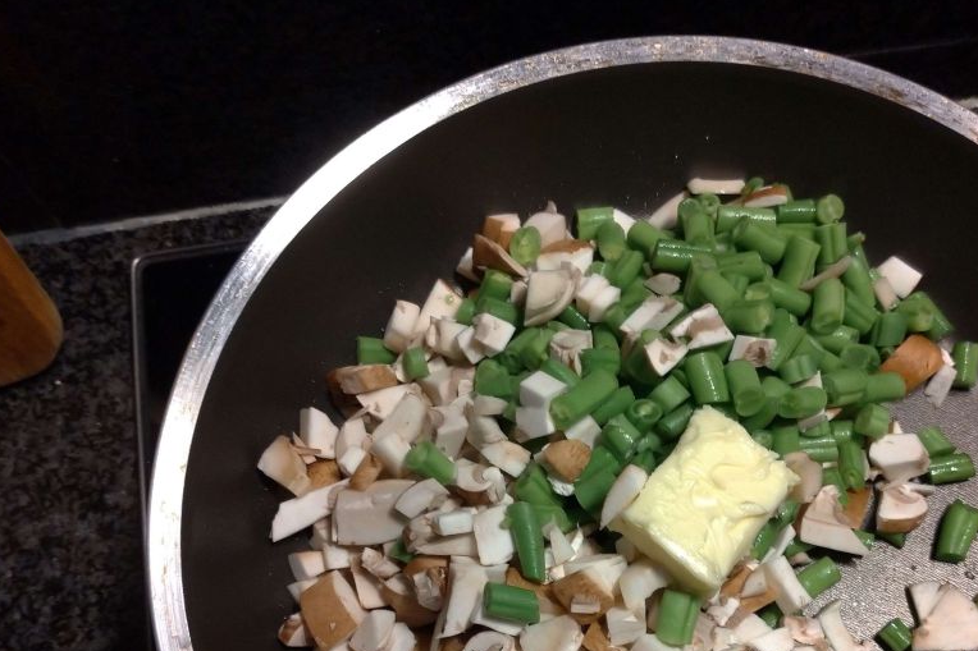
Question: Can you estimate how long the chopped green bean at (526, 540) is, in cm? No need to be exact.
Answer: 2

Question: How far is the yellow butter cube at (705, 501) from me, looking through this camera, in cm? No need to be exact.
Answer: 37

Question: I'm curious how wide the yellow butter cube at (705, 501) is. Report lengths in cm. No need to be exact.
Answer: 3

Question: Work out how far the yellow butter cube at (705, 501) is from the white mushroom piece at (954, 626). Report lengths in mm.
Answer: 98

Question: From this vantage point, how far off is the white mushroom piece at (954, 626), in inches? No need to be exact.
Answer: 16

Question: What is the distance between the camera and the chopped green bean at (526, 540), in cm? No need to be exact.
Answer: 38

